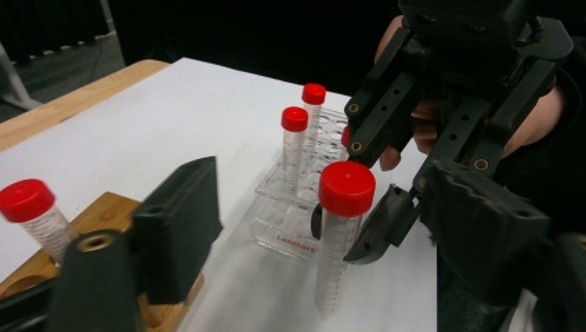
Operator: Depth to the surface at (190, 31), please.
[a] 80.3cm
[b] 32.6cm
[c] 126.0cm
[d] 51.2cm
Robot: [c]
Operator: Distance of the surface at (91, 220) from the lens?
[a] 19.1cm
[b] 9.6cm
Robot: [a]
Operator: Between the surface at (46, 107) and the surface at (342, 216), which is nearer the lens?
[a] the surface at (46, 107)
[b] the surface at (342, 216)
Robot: [b]
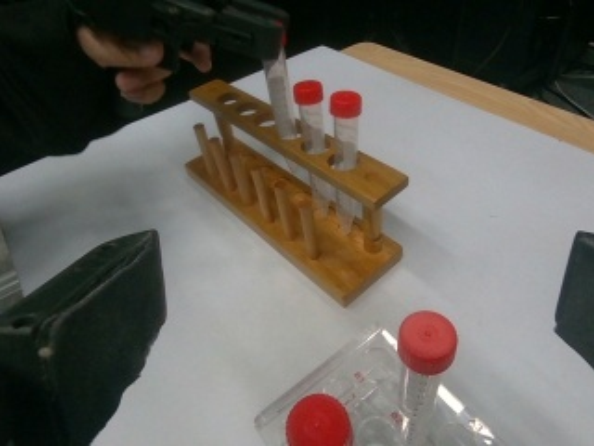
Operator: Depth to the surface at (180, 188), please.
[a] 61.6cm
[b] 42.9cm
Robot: [b]
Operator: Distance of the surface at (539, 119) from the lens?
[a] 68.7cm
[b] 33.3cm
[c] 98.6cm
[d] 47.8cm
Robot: [d]
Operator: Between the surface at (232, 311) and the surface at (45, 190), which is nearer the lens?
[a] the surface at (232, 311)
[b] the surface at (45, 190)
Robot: [a]
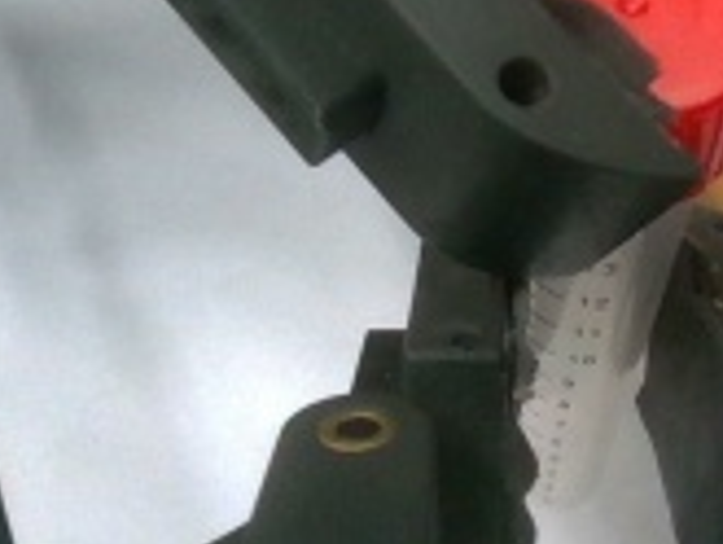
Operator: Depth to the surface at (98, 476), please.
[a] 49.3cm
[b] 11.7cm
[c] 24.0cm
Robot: [c]
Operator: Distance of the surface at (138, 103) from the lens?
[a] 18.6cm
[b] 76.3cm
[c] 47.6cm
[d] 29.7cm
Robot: [d]
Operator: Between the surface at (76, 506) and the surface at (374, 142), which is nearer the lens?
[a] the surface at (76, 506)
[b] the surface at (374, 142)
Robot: [b]
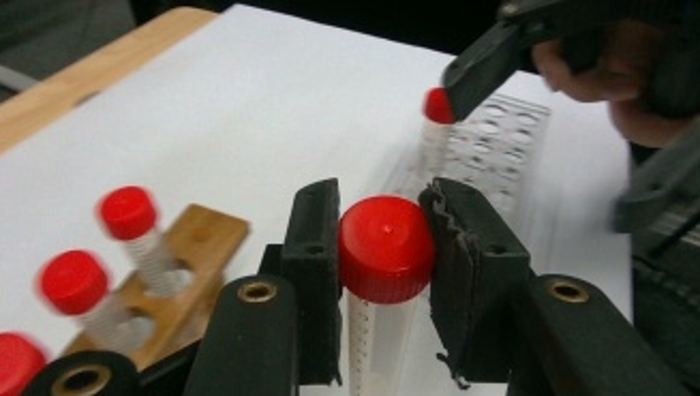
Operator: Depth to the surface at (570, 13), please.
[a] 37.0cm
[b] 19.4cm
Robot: [b]
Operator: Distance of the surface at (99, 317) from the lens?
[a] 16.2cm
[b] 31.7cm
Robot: [a]
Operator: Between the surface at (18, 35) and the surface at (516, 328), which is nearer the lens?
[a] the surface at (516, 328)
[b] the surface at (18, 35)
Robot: [a]
